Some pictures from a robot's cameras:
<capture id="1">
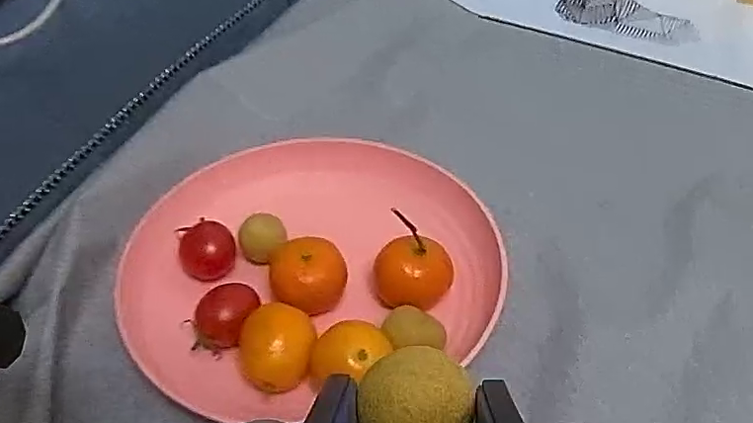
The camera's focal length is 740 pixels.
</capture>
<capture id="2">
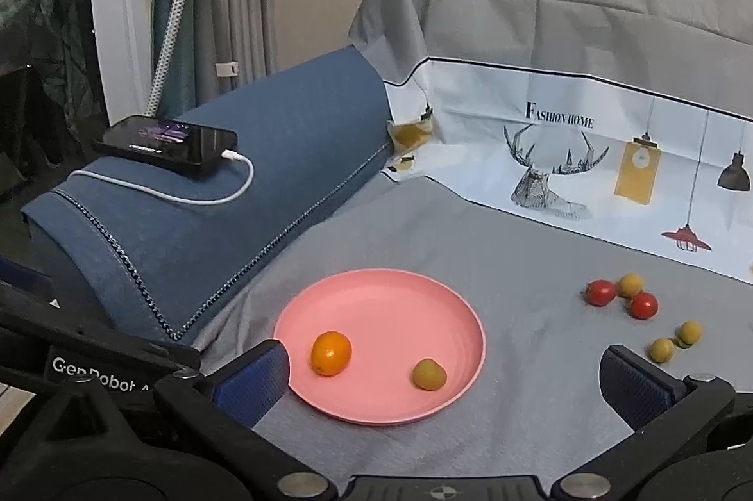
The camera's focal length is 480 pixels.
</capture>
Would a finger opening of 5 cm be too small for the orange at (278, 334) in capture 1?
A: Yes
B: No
B
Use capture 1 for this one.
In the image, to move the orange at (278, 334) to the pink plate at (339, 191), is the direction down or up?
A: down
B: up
B
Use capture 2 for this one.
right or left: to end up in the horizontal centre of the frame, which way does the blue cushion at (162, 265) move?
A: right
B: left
A
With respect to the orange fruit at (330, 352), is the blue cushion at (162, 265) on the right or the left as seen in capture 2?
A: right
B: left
B
